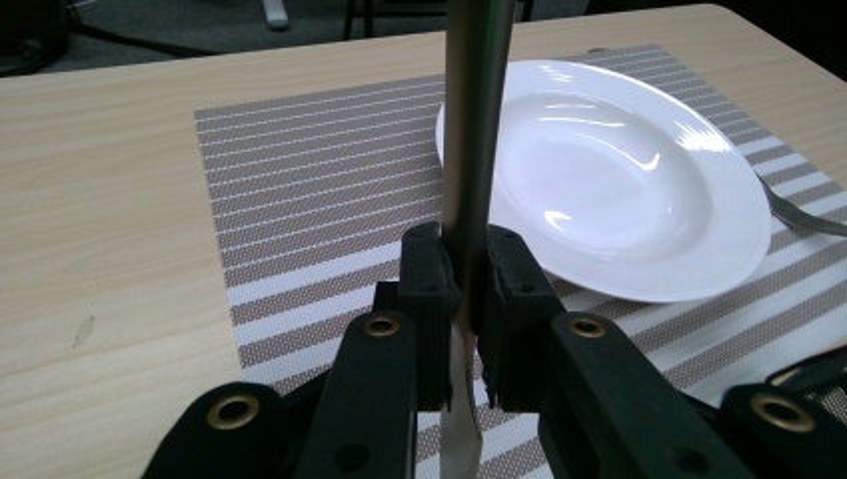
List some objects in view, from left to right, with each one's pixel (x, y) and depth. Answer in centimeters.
- striped placemat: [314, 196]; 26.9 cm
- white plate: [616, 186]; 30.0 cm
- metal fork: [782, 208]; 31.6 cm

